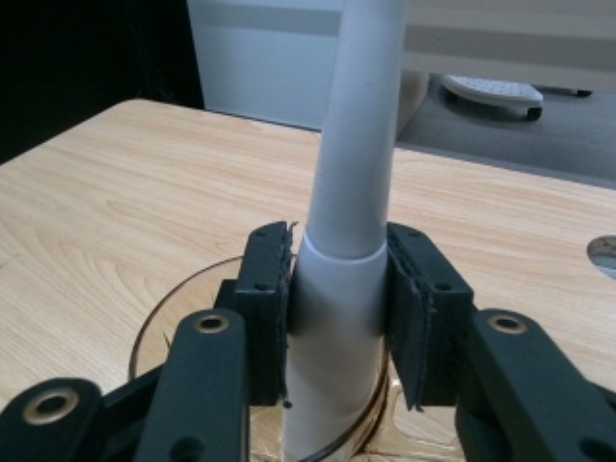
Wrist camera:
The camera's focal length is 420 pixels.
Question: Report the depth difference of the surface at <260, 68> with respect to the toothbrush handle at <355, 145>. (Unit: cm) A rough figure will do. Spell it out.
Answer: One hundred thirty-three centimetres

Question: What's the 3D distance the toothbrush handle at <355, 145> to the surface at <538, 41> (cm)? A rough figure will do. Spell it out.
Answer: One hundred twenty-one centimetres

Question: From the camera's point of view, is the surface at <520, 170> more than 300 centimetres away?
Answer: No

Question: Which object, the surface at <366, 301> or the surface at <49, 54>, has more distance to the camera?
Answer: The surface at <49, 54>

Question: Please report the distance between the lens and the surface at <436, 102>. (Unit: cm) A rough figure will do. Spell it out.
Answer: One hundred seventy centimetres

